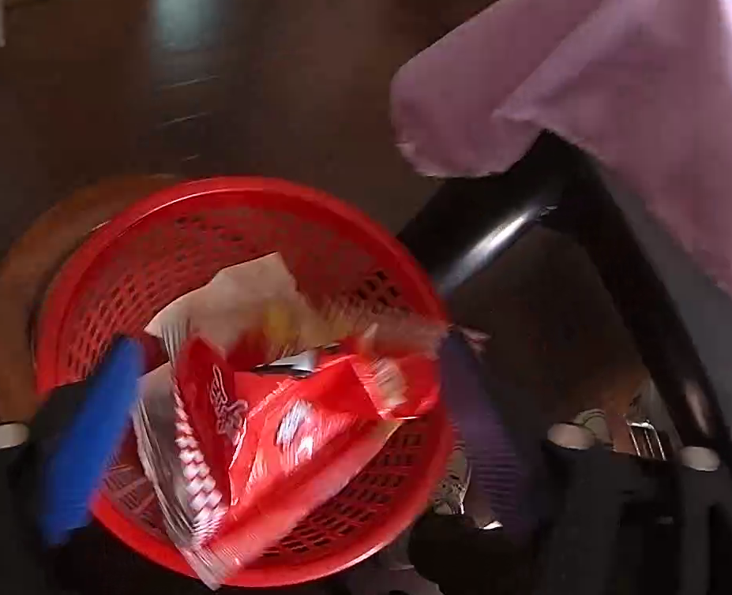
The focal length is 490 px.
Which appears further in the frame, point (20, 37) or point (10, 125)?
point (20, 37)

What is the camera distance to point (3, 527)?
0.165 feet

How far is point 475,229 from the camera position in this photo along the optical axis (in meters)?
0.385

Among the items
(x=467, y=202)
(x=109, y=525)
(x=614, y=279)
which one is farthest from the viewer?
(x=467, y=202)

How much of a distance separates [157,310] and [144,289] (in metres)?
0.036

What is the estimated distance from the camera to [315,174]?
1.009 m

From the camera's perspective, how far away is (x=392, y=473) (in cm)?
25.4

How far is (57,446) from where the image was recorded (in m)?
0.070

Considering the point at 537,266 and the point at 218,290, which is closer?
the point at 218,290

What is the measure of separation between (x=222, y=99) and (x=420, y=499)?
1.013m

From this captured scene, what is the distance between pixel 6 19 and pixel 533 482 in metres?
1.426

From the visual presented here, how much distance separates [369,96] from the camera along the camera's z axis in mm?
1171

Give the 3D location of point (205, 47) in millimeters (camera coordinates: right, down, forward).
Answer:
(-393, -622, 1053)

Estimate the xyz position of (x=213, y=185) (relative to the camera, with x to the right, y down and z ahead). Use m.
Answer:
(-0.082, -0.060, 0.247)

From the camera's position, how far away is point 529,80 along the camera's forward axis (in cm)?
20.8

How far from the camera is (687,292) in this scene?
23.1cm

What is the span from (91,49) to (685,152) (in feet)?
3.982

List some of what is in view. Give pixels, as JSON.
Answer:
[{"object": "purple cloth", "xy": [723, 141]}, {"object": "crumpled red snack bag", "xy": [289, 441]}, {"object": "red mesh basket", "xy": [210, 228]}]
